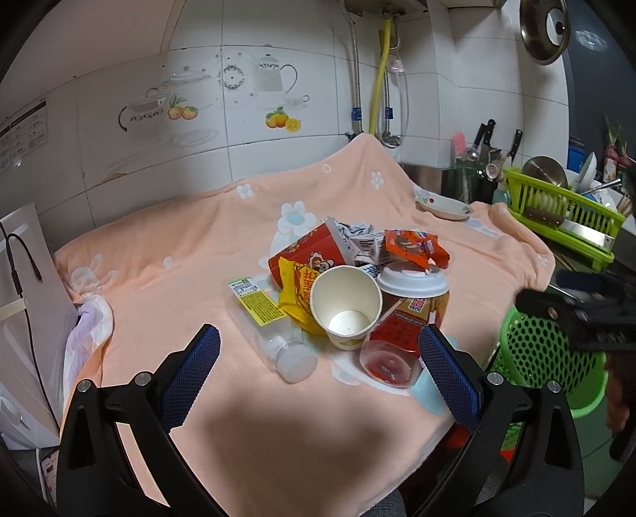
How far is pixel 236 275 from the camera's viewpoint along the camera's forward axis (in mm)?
427

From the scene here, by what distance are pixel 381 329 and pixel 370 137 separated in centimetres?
58.2

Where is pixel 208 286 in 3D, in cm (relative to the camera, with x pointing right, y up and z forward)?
(-19.4, -5.2, 39.7)

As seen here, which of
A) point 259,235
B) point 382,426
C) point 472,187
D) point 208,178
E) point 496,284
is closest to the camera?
point 382,426

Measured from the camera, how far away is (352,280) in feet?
0.843

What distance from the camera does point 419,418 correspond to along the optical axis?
0.185 meters

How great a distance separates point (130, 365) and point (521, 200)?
90.6 centimetres

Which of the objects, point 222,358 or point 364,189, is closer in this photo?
point 222,358

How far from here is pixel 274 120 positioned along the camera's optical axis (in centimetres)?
51.1

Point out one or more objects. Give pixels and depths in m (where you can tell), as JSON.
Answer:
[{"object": "white plastic lid", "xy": [411, 282], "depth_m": 0.256}, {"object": "green dish rack", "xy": [564, 215]}, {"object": "red printed paper tub", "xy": [306, 251], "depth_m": 0.345}, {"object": "peach flower-print cloth", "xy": [179, 247], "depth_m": 0.441}, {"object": "white paper cup", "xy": [346, 306], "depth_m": 0.293}, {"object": "clear red-labelled bottle", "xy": [401, 334]}]

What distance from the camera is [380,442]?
168 mm

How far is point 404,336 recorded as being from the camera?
0.676ft

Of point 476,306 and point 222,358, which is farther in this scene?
point 476,306

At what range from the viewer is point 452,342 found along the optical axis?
0.263 meters

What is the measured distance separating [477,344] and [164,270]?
55.3cm

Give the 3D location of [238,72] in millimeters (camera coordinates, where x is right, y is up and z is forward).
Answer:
(-178, 407, 405)

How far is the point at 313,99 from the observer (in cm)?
54.7

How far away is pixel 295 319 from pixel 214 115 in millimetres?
441
